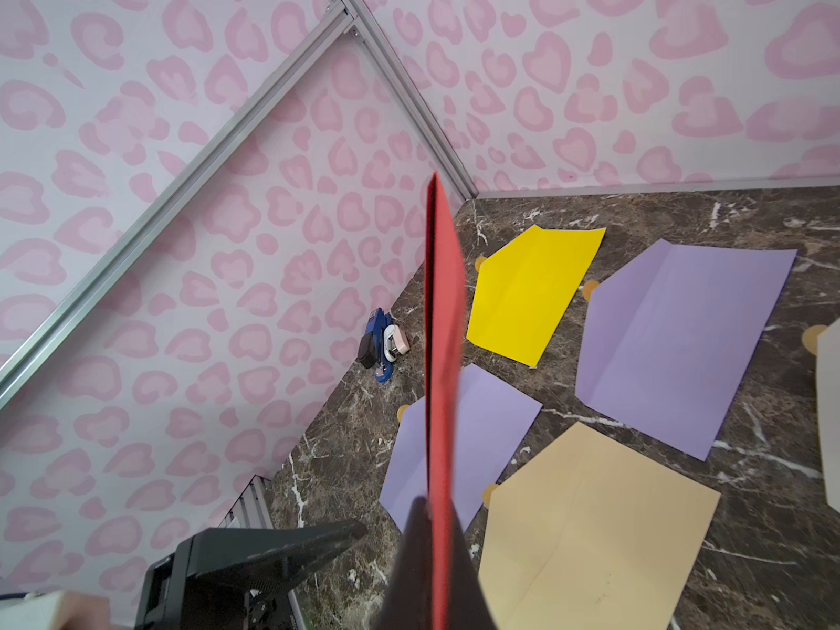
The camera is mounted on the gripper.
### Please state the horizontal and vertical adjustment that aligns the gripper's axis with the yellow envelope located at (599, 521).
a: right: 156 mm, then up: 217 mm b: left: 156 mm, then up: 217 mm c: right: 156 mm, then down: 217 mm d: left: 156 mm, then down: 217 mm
c: right: 156 mm, then down: 217 mm

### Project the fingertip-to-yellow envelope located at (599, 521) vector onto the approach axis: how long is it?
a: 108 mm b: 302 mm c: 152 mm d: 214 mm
c: 152 mm

